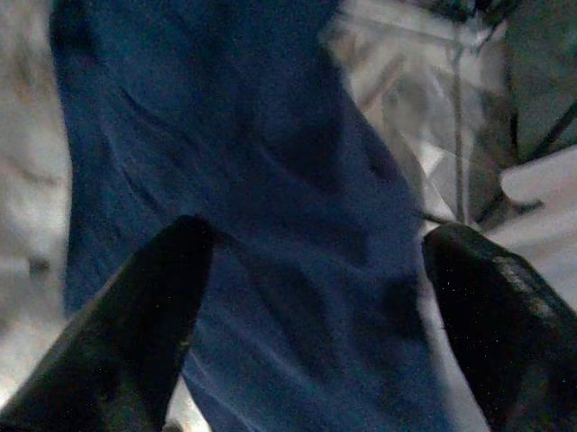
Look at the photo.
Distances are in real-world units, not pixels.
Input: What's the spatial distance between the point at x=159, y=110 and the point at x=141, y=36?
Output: Around 1.6cm
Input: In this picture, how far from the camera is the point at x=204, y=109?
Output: Around 8.1cm
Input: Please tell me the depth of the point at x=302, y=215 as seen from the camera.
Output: Around 8.4cm
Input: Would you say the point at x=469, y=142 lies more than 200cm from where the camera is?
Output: Nope
